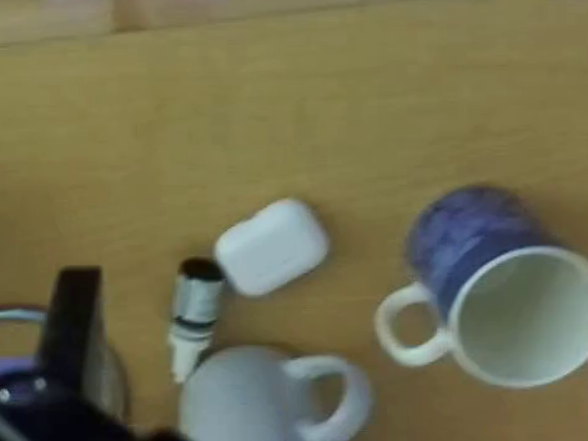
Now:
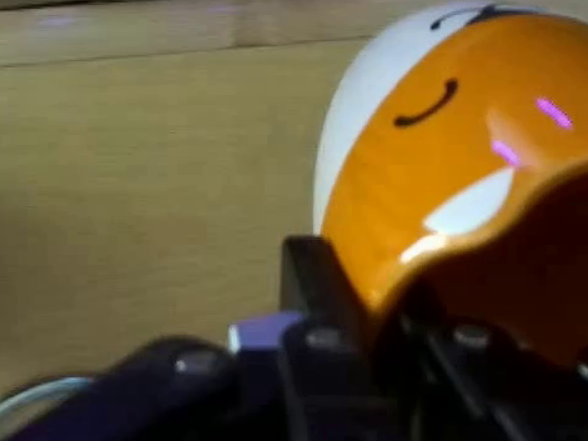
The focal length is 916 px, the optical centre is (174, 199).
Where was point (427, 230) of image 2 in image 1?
moved
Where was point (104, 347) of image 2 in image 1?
[23, 286]
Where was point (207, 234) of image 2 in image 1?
[106, 193]
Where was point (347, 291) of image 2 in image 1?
on the gripper
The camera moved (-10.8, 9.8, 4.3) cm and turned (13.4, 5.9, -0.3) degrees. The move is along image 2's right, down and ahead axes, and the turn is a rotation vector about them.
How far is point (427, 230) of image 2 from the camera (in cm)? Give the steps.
Match in image 1: it moved, so can't triangulate
Estimated depth ≈ 13.4 cm
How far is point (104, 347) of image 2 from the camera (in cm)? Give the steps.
Match in image 1: (23, 286)
Lens distortion: small
With the camera's turn undone = (23, 286) rotated by (-13.4, -5.9, 0.3) degrees = (-88, 515)
Shift in x = -88 - 104 = -192 px
Pixels from centre = -88 - 174 = -262 px
Depth = (focal length × move right - pixels from centre × move ahead) / shift = (916 × (-10.8) - (-262) × 4.3) / (-192) = (-9892.8 - (-1126.6)) / (-192) = -8766.2 / (-192) = 45.7 cm
